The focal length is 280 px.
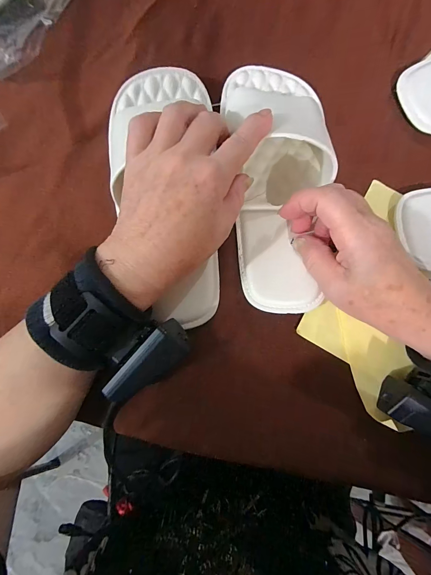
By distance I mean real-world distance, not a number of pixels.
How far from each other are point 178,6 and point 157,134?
0.226 m

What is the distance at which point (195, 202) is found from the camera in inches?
6.89

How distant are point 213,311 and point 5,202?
0.712 feet

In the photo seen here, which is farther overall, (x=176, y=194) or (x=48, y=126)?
(x=48, y=126)

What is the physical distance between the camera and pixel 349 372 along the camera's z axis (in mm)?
239

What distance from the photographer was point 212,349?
240 millimetres

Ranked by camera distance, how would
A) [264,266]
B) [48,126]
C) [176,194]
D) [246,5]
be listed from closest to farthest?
[176,194] < [264,266] < [48,126] < [246,5]

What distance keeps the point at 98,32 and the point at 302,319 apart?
0.352m

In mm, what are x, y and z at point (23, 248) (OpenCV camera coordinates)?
(-172, -35, 248)

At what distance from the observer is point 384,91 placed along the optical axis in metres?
0.281

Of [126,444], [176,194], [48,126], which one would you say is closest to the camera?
[176,194]

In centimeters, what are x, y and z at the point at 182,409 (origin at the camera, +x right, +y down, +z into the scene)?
(-2.8, 10.2, 23.2)

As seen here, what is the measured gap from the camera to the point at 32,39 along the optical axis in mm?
255

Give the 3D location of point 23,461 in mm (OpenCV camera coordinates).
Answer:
(-138, 125, 199)

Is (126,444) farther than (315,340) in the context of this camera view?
Yes

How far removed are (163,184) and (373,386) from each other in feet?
0.765

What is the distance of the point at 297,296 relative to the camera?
241 mm

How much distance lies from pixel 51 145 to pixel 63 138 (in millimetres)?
13

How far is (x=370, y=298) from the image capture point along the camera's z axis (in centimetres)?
19.1

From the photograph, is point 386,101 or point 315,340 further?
point 386,101

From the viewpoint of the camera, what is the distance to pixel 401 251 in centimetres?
19.2

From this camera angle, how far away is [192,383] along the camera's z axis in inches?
9.26

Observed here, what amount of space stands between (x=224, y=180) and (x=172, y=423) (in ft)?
0.635
